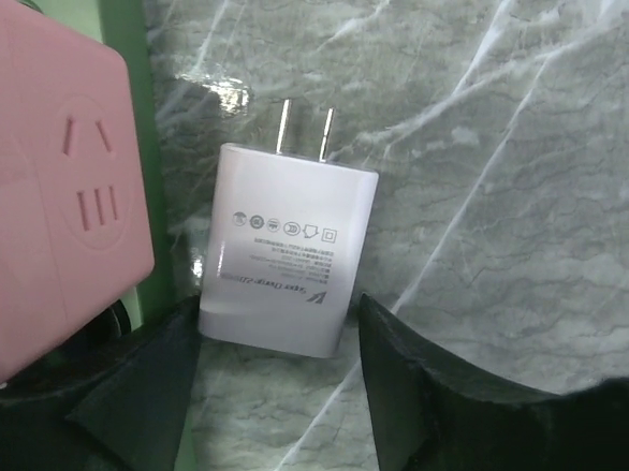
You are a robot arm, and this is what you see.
Is the green power strip lost if only the left half of the frame is kept? No
To help a person at the camera spot the green power strip, should I tell them it's left or right of the white adapter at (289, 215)? Left
If each object's y is its pixel distance from the top edge of the image, which is nearer zero, the green power strip or the white adapter? The green power strip
